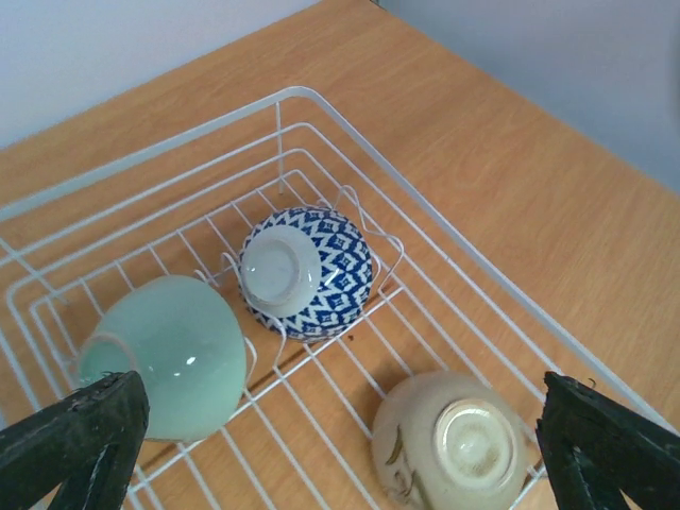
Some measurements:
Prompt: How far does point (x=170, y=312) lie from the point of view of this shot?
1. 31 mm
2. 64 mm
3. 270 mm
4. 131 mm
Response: 3

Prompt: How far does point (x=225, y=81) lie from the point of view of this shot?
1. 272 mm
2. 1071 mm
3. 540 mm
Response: 3

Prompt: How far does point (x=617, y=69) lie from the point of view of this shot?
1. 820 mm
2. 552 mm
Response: 2

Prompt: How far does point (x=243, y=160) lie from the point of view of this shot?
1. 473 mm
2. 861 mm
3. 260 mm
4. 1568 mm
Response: 1

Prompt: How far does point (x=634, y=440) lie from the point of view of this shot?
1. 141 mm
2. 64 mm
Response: 2

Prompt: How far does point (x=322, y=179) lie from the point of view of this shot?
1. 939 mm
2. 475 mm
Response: 2

